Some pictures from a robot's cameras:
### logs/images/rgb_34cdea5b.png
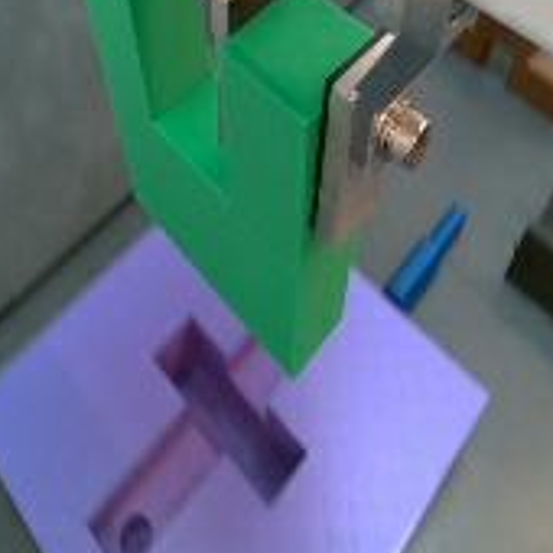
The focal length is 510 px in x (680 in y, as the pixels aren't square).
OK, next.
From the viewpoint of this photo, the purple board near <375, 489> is twenty-nine centimetres away.
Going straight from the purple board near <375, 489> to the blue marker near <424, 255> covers seventeen centimetres.
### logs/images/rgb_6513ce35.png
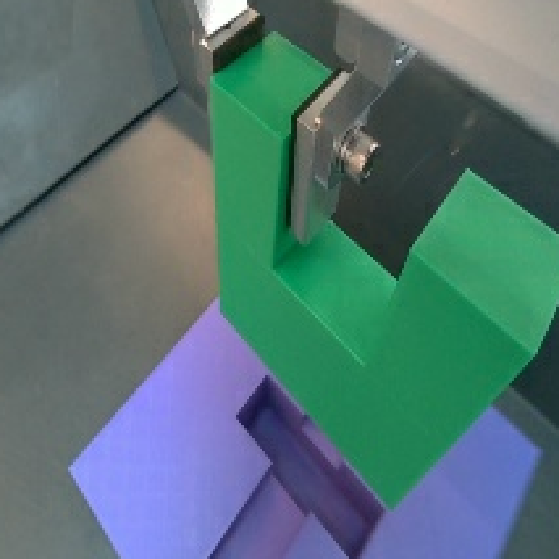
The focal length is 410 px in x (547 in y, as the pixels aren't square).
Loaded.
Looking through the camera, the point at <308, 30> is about thirty-seven centimetres away.
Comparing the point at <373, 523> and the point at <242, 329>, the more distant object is the point at <373, 523>.
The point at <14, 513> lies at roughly thirty centimetres from the camera.
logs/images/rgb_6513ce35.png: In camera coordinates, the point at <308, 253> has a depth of fifteen centimetres.
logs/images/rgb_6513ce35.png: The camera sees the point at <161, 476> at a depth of twenty-seven centimetres.
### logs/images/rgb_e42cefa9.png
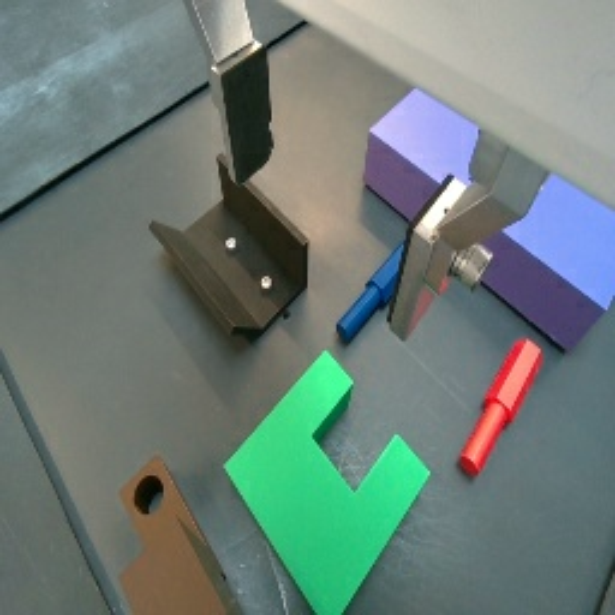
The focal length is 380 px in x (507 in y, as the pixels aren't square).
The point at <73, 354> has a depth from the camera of thirty-two centimetres.
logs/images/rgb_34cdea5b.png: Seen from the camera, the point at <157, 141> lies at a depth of eighteen centimetres.
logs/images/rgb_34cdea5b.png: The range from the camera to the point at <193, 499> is twenty-eight centimetres.
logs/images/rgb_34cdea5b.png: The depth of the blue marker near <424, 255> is forty-one centimetres.
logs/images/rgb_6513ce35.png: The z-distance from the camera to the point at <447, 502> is twenty-eight centimetres.
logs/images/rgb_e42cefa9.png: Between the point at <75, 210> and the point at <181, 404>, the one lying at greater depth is the point at <75, 210>.
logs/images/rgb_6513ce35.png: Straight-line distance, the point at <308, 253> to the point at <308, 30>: twenty-seven centimetres.
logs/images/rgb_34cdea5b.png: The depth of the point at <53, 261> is forty-one centimetres.
